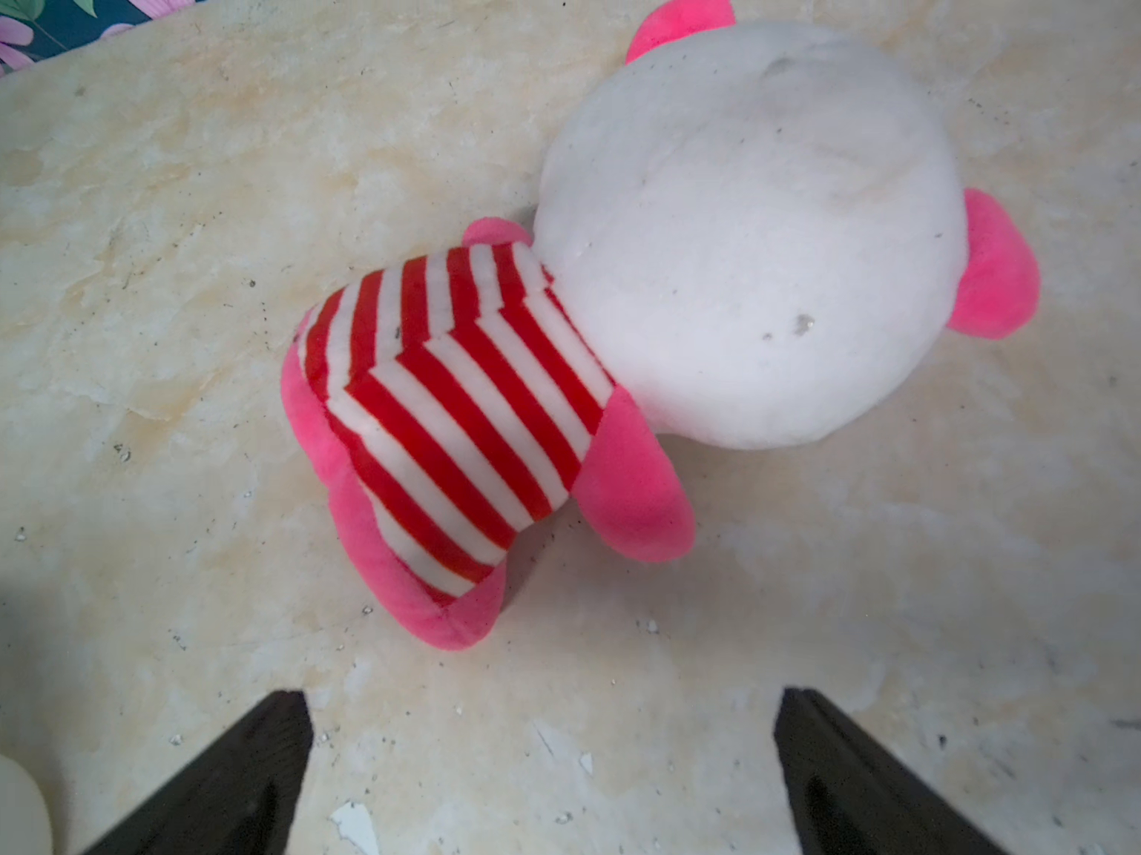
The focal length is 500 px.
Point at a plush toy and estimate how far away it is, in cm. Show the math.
Pixel: (765, 245)
Opposite edges: (331, 510), (929, 107)
Size in pixels = √((929 - 331)² + (510 - 107)²) = 721 px
Actual size ≈ 16.3 cm
Distance from the camera = focal length · actual size / size in pixels = 500 · 16.3 / 721 = 11.3 cm
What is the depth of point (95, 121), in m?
0.28
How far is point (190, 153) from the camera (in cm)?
25.7
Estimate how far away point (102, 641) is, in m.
0.20
